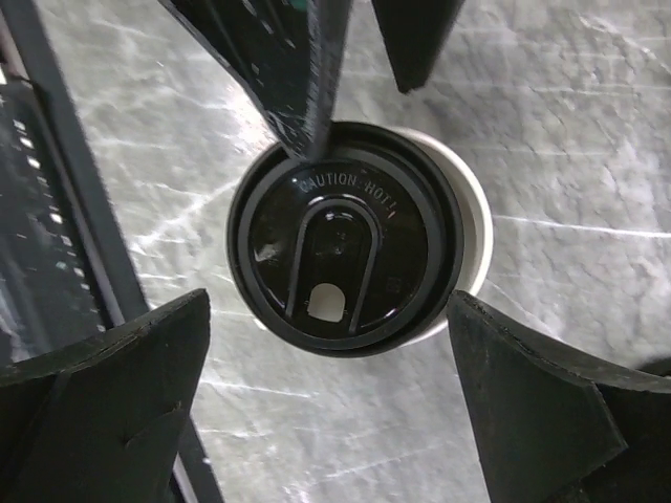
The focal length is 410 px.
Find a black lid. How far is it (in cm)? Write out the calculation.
Location: (362, 220)
Endpoints: (237, 283), (455, 200)
Size in the image = √((455 - 237)² + (283 - 200)²) = 233 px
True size ≈ 8.4 cm
Distance = focal length × true size / size in the image = 410 × 8.4 / 233 = 14.8 cm
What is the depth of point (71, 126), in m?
0.268
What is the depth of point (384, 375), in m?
0.266
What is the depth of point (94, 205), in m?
0.274
